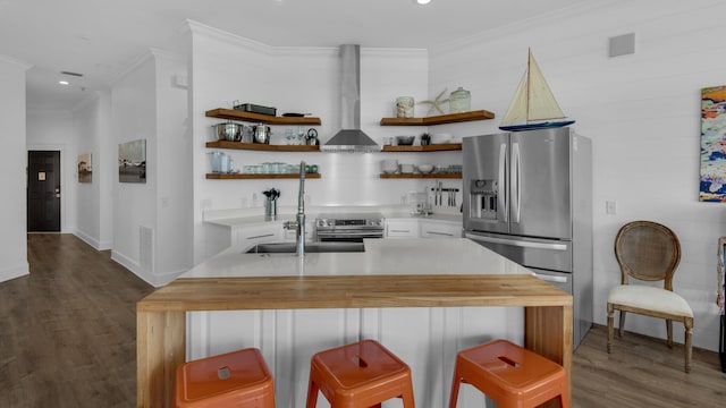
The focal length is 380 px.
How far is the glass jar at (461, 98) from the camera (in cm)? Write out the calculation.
Opposite edges: (460, 87), (460, 112)
Physical size ≈ 29.6 cm
Size in pixels = 112 - 87 = 25 px
Depth = focal length × physical size / size in pixels = 380 × 29.6 / 25 = 449.9 cm
